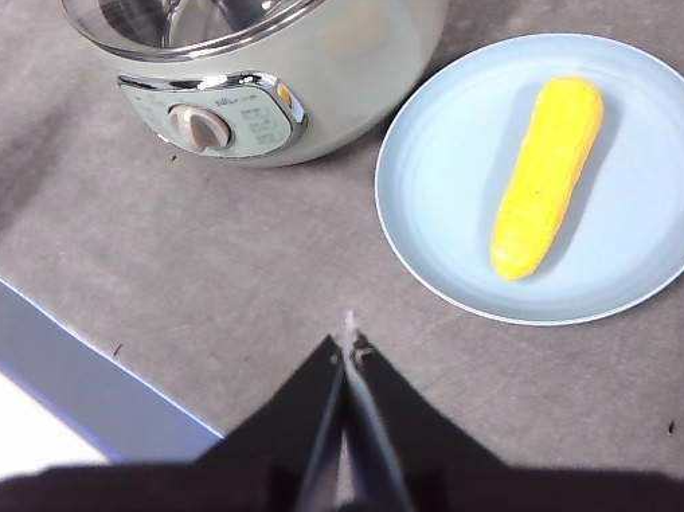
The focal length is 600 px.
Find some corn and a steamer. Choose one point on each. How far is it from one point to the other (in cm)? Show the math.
Corn: pixel (547, 176), depth ≈ 34.5 cm
Steamer: pixel (308, 32), depth ≈ 33.3 cm
Offset in the image plane ≈ 15.6 cm
Depth offset = 34.5 - 33.3 = 1.2 cm
Total distance = sqrt(offset in the image plane^2 + depth offset^2) = sqrt(15.6^2 + 1.2^2) = 15.6 cm
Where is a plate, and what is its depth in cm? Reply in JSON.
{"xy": [444, 214], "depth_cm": 39.2}
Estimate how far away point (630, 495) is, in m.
0.056
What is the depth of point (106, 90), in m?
0.551
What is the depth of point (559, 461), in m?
0.316
